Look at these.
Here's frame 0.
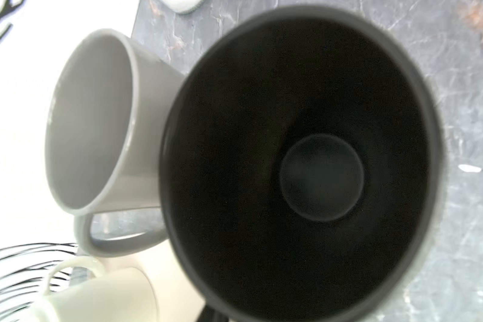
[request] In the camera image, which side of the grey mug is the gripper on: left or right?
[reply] right
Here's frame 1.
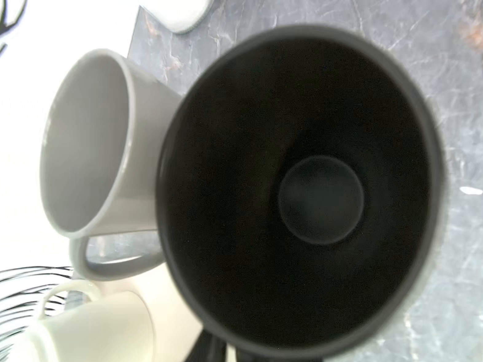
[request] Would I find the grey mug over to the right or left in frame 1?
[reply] left
